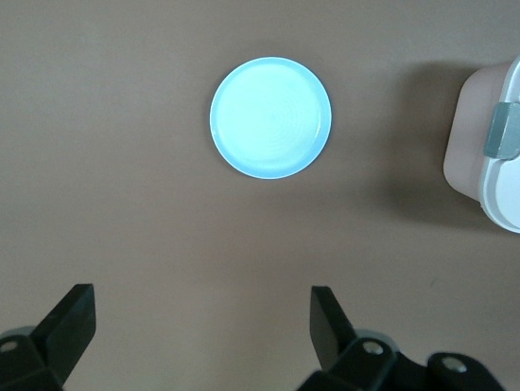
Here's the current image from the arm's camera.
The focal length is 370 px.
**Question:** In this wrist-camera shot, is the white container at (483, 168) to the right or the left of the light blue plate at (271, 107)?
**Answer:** right

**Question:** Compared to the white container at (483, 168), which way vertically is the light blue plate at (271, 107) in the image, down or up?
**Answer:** up

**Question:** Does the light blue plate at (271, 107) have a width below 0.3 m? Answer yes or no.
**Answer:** yes

